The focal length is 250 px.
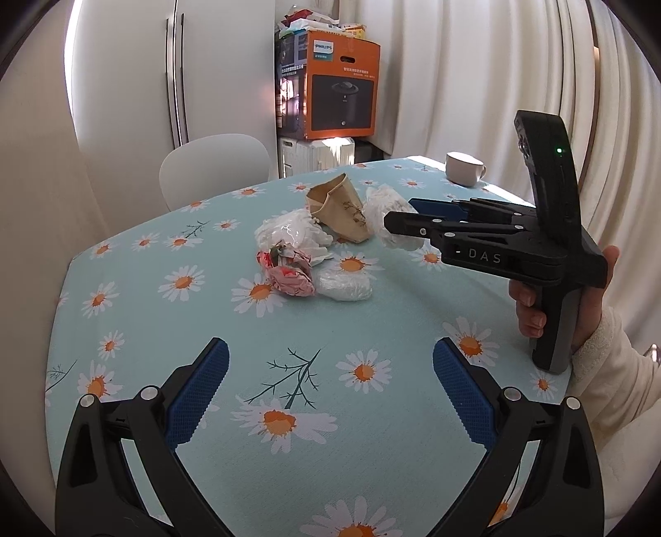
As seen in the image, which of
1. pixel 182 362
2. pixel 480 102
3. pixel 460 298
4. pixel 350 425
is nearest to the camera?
pixel 350 425

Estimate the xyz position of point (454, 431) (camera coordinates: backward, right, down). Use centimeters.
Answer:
(-14.3, 9.1, 11.9)

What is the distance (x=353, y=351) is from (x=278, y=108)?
4.262 feet

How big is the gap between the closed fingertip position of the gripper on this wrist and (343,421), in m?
0.077

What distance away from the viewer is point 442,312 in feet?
0.777

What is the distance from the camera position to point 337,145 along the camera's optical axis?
1105mm

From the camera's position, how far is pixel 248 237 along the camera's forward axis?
338 mm

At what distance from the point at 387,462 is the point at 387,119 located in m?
1.453

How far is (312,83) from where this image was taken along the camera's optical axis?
87.6cm

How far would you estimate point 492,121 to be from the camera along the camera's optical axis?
0.740 m

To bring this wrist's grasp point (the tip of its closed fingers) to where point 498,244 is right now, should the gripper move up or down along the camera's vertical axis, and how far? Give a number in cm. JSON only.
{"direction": "up", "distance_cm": 4.9}

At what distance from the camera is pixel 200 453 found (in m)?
0.126

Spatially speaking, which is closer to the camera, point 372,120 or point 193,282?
point 193,282

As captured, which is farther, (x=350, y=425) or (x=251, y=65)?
(x=251, y=65)

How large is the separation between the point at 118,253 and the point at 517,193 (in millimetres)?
1224

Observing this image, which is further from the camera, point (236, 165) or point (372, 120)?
point (372, 120)

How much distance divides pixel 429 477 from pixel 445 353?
104mm

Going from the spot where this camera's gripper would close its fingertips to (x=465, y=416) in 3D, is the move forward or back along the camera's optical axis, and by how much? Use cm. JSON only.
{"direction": "back", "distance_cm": 5.6}

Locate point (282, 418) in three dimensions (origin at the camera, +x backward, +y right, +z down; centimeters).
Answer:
(-15.6, -3.3, 10.5)

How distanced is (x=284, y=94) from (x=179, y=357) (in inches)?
49.17

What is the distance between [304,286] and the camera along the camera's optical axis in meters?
0.232

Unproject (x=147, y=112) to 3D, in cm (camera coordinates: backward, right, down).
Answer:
(-71.6, -77.5, -66.7)

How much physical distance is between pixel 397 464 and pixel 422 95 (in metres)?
1.309

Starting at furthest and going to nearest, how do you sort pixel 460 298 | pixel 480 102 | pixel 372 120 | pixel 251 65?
pixel 372 120, pixel 251 65, pixel 480 102, pixel 460 298

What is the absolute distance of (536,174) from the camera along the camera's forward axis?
110 millimetres

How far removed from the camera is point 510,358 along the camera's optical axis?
0.188m

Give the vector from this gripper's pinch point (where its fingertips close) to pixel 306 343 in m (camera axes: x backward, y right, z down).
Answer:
(-0.078, -0.019, 0.028)
